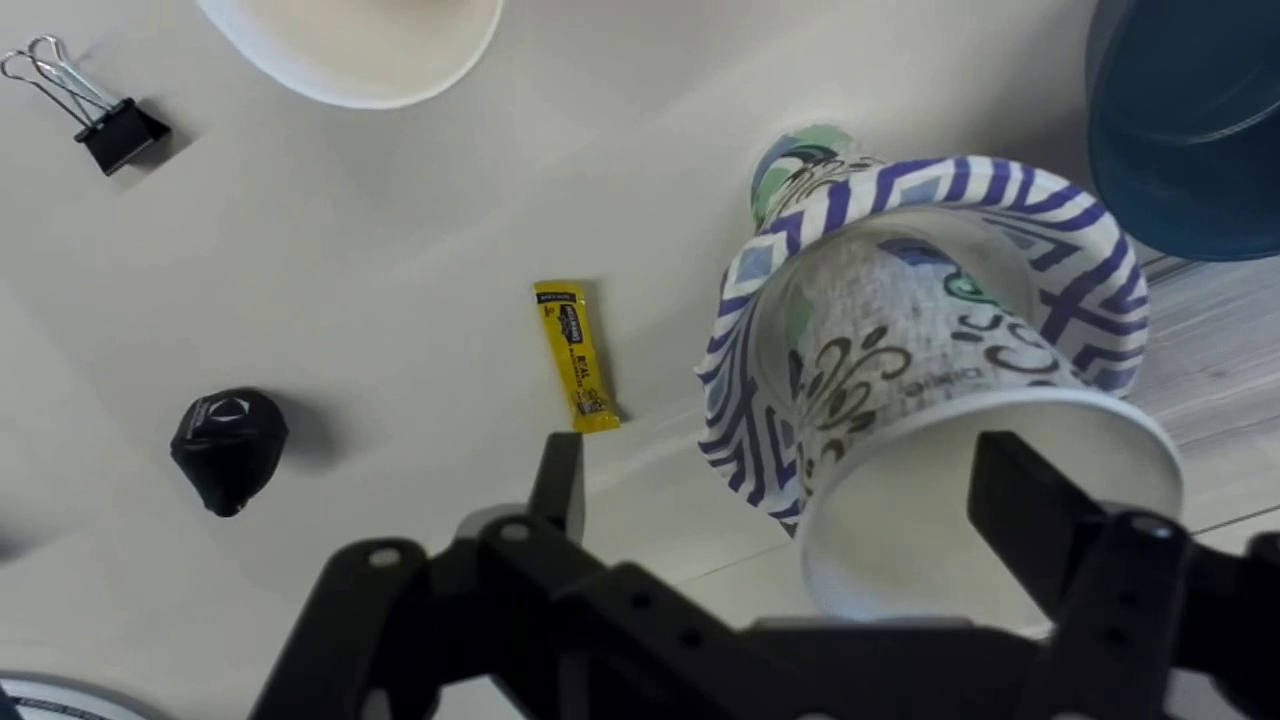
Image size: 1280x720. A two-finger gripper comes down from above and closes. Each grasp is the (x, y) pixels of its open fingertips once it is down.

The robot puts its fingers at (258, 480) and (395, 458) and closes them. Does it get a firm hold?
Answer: No

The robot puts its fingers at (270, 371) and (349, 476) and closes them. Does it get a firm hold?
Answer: No

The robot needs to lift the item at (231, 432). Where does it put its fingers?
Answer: [[191, 384], [291, 485]]

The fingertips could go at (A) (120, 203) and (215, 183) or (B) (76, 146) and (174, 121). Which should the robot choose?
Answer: B

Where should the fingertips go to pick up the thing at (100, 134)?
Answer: [[83, 80], [160, 179]]

